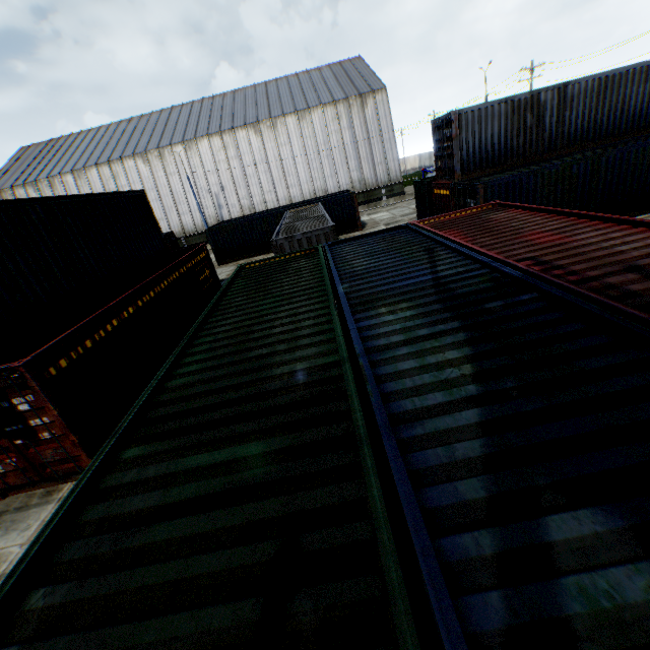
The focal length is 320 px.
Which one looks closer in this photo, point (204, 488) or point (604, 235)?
point (204, 488)

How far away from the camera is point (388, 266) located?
6.57m

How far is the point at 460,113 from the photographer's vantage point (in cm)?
1465

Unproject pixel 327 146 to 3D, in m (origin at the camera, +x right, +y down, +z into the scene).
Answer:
(0.28, -19.92, 36.31)

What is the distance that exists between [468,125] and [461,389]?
1633 centimetres

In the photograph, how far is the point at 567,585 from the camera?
1.53 meters

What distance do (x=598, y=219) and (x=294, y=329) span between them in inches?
239

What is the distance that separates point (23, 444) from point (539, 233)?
37.2ft

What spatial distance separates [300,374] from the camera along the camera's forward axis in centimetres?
376

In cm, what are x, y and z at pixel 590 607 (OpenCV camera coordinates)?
(118, 126, 145)

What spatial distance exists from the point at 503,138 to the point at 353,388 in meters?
17.3

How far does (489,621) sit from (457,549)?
31 cm

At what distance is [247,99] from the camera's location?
40.8m

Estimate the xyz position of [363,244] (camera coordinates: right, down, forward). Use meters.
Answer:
(1.05, -2.23, 8.96)

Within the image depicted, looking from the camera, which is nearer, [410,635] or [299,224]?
[410,635]

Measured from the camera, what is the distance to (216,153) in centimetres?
3638

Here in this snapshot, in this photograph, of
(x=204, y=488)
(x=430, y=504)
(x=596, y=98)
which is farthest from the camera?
(x=596, y=98)

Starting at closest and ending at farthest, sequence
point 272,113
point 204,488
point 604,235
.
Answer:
point 204,488 < point 604,235 < point 272,113

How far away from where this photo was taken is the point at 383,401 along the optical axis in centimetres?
301

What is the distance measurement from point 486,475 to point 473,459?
15 cm

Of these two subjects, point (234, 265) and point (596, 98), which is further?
point (234, 265)

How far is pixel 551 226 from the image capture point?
643 cm

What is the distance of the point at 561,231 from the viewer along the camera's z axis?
6.09 metres
